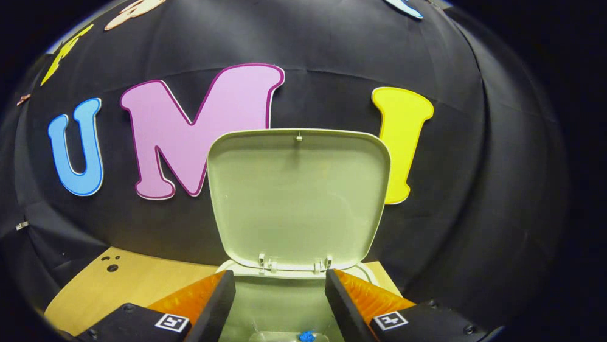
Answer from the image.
(1) how far away is the surface at (410, 244) from the camera in this shot
Solution: 497mm
(2) For the log: distance between the surface at (425, 249) and the surface at (224, 108)?
Solution: 720mm
(3) What depth does the camera see the surface at (222, 108) at?
Solution: 307mm
(4) Which one is deeper in the image, the surface at (166, 66) or the surface at (149, 249)?
Solution: the surface at (149, 249)
(5) Give me the range from the camera to the surface at (425, 249).
Solution: 513mm
(6) Give me the direct distance from the surface at (222, 108) to the surface at (380, 87).
Solution: 296mm
(7) For this image, determine the depth of the surface at (380, 87).
Solution: 326mm
